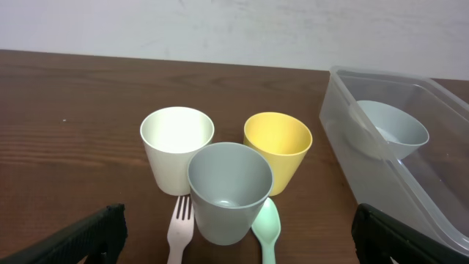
Operator: Would the container at pixel (414, 186) survive a crop that discards the left half of the image?
Robot: Yes.
Operator: Which side edge of the image is the container at pixel (414, 186) not close to, right or left?
Robot: Left.
